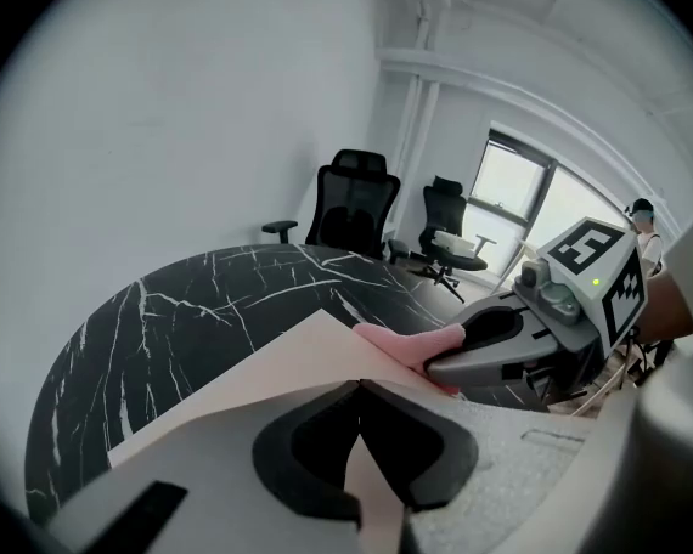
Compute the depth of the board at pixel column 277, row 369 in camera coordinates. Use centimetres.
13.8
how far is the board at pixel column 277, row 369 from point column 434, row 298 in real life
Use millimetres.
331
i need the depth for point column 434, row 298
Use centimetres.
35.9
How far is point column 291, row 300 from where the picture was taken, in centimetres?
29.9
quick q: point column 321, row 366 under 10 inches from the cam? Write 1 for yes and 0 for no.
1
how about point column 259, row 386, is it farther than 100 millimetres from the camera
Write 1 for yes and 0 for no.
1
